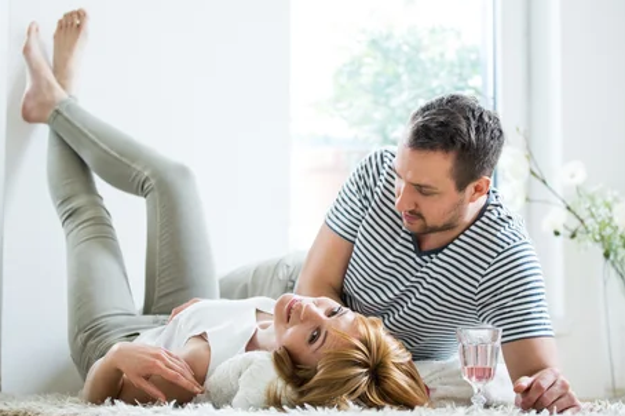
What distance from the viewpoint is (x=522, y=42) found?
4.20 meters

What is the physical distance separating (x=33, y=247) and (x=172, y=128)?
0.54 meters

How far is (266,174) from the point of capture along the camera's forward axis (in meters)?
3.36

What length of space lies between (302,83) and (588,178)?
1.07 m

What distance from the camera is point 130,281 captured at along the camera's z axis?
10.1 ft

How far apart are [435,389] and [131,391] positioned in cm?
60

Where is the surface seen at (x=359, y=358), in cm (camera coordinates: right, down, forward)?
(8, 26, 195)

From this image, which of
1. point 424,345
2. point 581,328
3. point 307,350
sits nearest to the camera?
point 307,350

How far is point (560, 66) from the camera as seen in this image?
4.06 meters

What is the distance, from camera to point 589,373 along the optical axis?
3.98 m

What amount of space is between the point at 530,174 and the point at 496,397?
77.6 inches

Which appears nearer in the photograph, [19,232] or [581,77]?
[19,232]

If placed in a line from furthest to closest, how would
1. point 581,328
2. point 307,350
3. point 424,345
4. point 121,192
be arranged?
point 581,328
point 121,192
point 424,345
point 307,350

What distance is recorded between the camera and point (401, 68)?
163 inches

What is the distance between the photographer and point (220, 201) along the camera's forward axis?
327 centimetres

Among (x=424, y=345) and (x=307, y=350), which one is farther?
(x=424, y=345)

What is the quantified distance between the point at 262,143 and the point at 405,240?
1.07m

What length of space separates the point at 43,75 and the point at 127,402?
97cm

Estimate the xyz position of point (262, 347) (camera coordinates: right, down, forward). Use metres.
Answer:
(-0.10, 0.27, 2.23)

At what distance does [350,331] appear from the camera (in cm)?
200

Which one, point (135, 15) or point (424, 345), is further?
point (135, 15)

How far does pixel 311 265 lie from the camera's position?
2.52 metres

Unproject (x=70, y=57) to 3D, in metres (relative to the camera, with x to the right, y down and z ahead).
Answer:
(-0.61, -0.38, 2.89)
